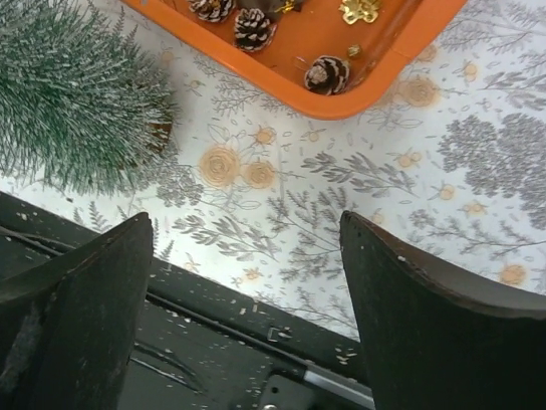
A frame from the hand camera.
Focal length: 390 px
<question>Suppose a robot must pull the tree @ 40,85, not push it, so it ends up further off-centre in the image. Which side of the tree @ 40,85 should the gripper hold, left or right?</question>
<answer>Left</answer>
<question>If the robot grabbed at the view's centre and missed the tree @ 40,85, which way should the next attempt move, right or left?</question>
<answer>Left</answer>
